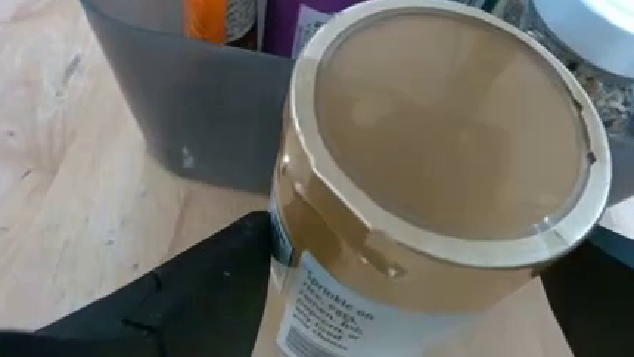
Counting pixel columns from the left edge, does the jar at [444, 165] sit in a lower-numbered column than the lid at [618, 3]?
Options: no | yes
yes
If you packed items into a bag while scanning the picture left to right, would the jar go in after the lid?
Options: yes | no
no
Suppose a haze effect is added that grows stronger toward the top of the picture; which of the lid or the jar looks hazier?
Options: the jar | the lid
the lid
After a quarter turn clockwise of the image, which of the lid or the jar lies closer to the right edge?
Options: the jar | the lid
the lid
